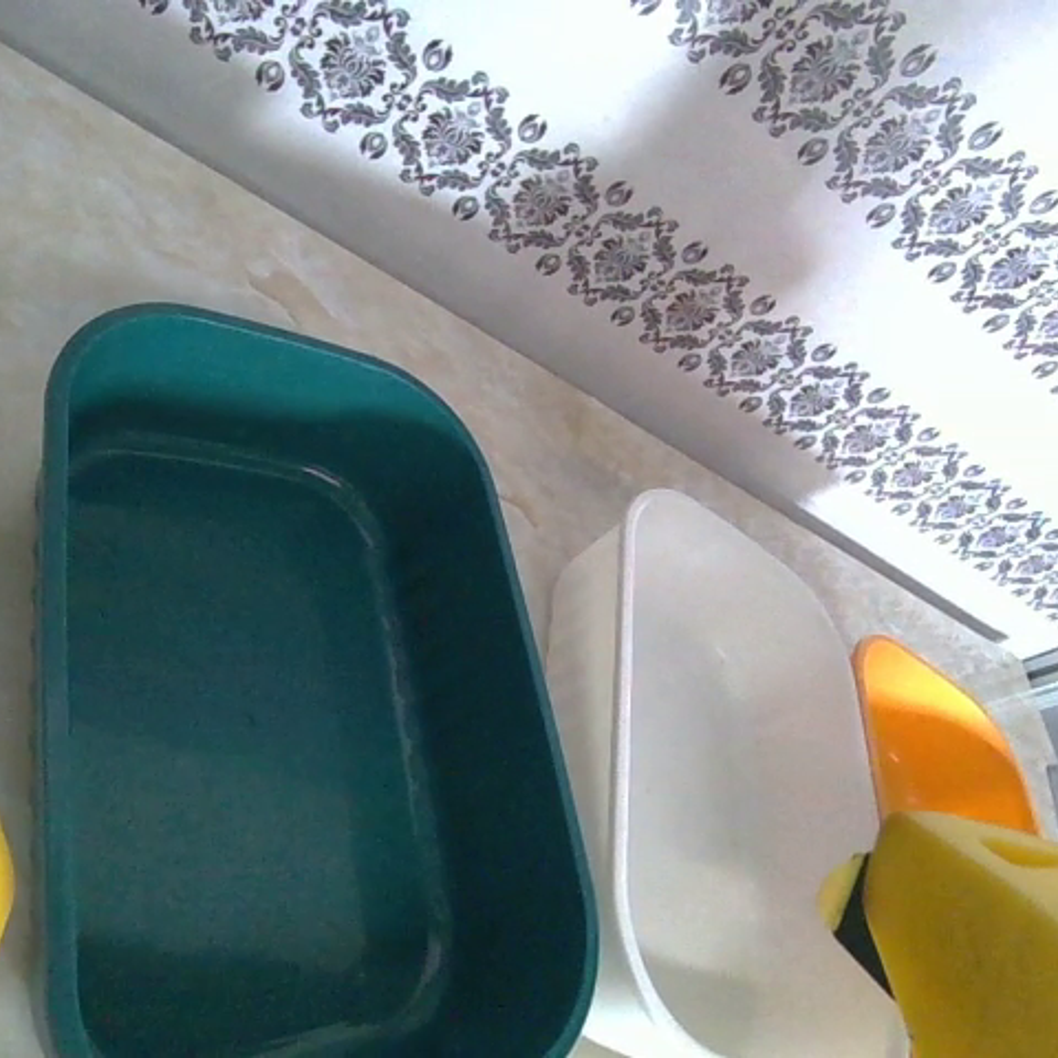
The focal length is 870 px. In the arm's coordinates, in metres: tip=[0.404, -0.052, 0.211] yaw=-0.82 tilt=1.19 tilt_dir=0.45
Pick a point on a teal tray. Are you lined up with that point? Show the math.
Teal tray: pixel (309, 849)
Spot straight below the gripper: (59, 995)
Error right in the image ≈ 0.088 m
Error up in the image ≈ 0.061 m
Image right, in the arm's axes = (cos(yaw), sin(yaw)) = (cos(-0.82), sin(-0.82)) = (0.682, -0.731)
Image up, in the arm's axes = (-sin(yaw), cos(yaw)) = (0.731, 0.682)
Move = error right * image right + error up * image up = 0.088 * (0.682, -0.731) + 0.061 * (0.731, 0.682) = (0.105, -0.023) m
New position = tip + move = (0.404, -0.052) + (0.105, -0.023) = (0.509, -0.075) m
Distance to move = sqrt(0.105^2 + (-0.023)^2) = 0.107 m
Lined up (within 0.02 m)? 0.107 >= 0.02, so no
